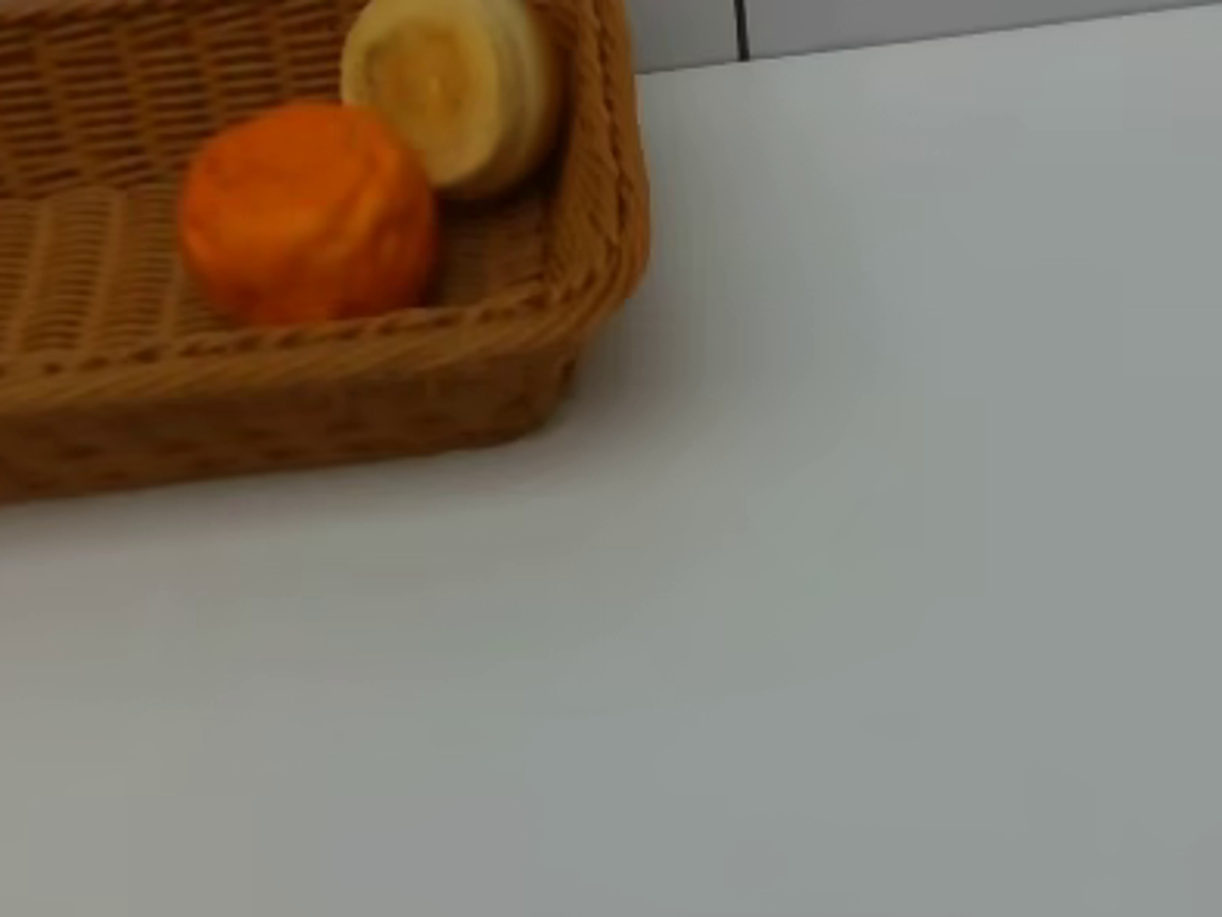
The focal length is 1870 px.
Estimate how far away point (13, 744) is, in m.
0.484
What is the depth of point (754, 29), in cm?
67.4
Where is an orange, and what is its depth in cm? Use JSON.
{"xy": [306, 206], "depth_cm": 52.9}
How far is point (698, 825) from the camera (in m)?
0.449
